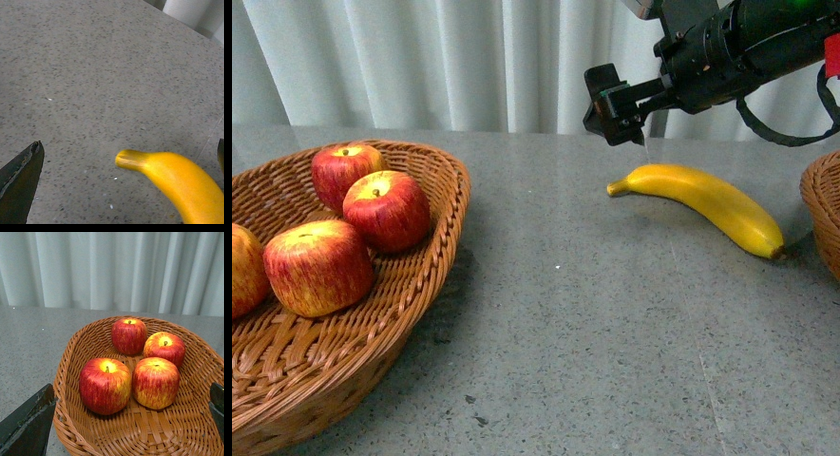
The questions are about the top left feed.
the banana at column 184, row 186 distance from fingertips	0.098 m
